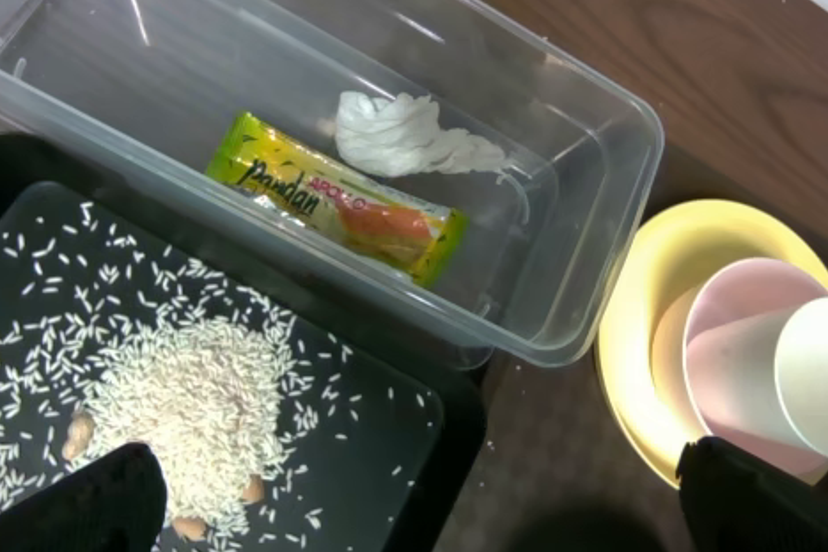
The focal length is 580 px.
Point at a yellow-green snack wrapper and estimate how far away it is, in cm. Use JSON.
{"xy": [399, 229], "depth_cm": 31.0}
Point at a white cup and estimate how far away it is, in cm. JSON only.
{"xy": [796, 366], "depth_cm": 27.3}
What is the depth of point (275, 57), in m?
0.33
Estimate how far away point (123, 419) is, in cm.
27.7
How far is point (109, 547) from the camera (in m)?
0.08
